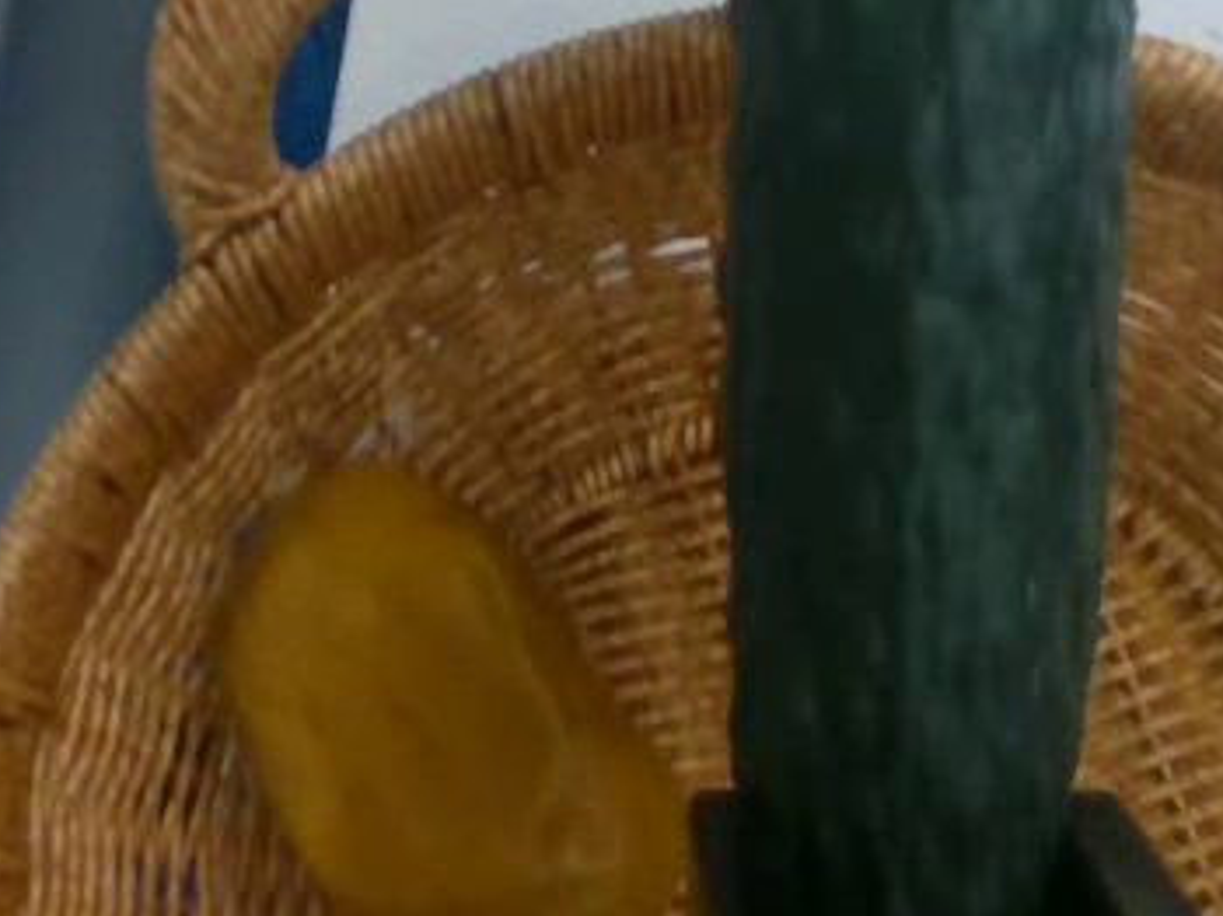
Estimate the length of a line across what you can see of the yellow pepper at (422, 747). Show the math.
Actual span: about 5.7 cm
Opposite edges: (290, 847), (572, 635)
Apparent span = sqrt((572 - 290)^2 + (847 - 635)^2) = 353 px
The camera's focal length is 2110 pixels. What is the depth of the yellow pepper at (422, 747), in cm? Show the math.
Distance from the camera = focal length * actual span / apparent span = 2110 * 5.7 / 353 = 34.1 cm
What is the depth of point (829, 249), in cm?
14.7
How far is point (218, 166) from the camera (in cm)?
33.3
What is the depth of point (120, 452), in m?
0.339
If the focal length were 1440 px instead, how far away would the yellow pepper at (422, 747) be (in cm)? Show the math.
Distance from the camera = focal length * actual span / apparent span = 1440 * 5.7 / 353 = 23.3 cm
